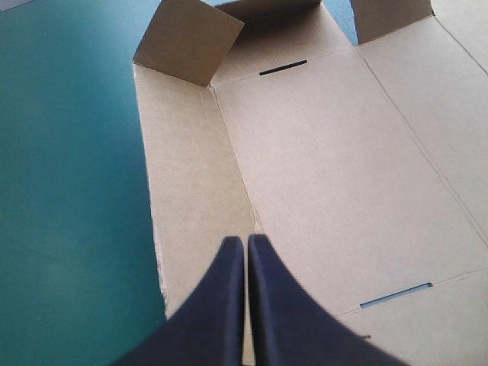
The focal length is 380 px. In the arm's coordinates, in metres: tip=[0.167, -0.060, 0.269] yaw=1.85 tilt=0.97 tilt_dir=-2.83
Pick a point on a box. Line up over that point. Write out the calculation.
Box: at (303, 137)
Spot straight below the gripper: (262, 355)
Error right in the image ≈ 0.053 m
Error up in the image ≈ 0.194 m
Image right, in the arm's axes = (cos(yaw), sin(yaw)) = (cos(1.85), sin(1.85)) = (-0.276, 0.961)
Image up, in the arm's axes = (-sin(yaw), cos(yaw)) = (-0.961, -0.276)
Move = error right × image right + error up × image up = 0.053 × (-0.276, 0.961) + 0.194 × (-0.961, -0.276) = (-0.201, -0.003) m
New position = tip + move = (0.167, -0.060) + (-0.201, -0.003) = (-0.034, -0.063) m
Distance to move = √((-0.201)² + (-0.003)²) = 0.201 m
Lined up before moving (within 0.02 m)? 0.201 ≥ 0.02, so no
